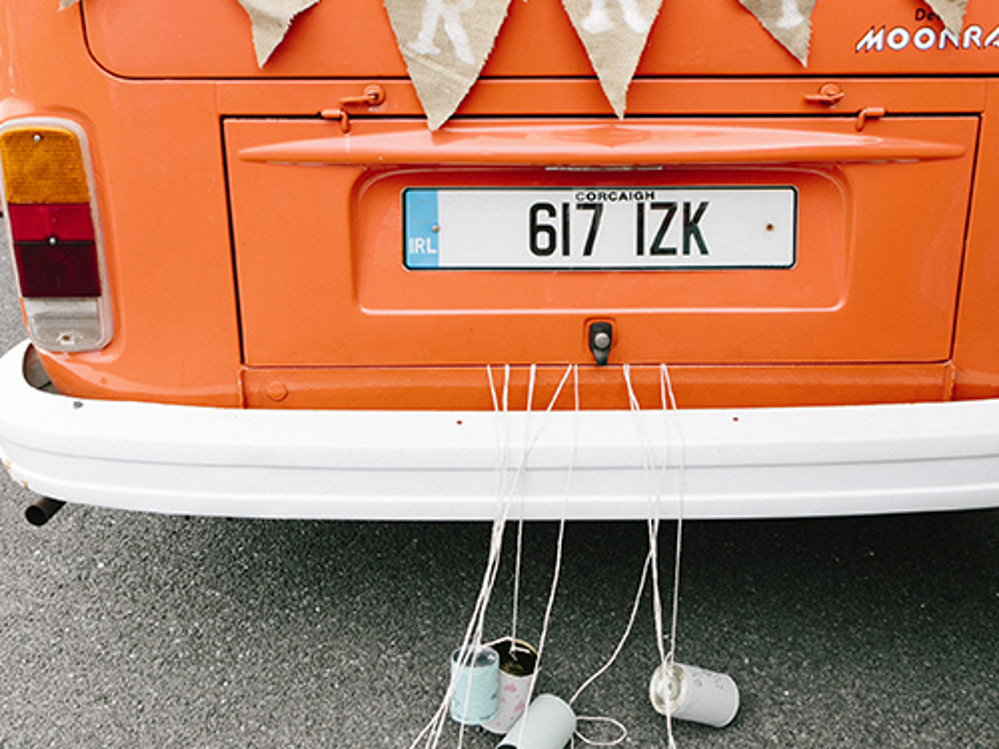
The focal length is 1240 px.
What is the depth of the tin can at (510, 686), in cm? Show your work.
Edges: (509, 636), (503, 736)
Actual size: about 20.3 cm
Apparent size = sqrt((509 - 503)^2 + (736 - 636)^2) = 100 px
Depth = focal length * actual size / apparent size = 1240 * 20.3 / 100 = 251.7 cm
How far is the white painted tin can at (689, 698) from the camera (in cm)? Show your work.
Edges: (650, 684), (739, 705)
Actual size: about 18.7 cm
Apparent size = sqrt((739 - 650)^2 + (705 - 684)^2) = 91 px
Depth = focal length * actual size / apparent size = 1240 * 18.7 / 91 = 254.8 cm
